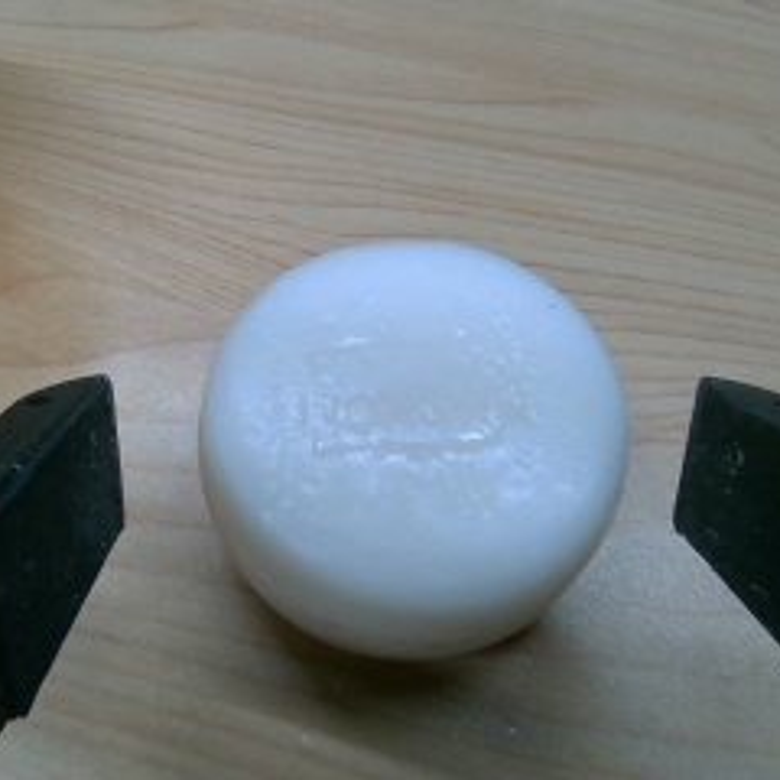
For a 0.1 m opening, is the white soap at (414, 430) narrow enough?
Yes
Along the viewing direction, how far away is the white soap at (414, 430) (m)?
0.099
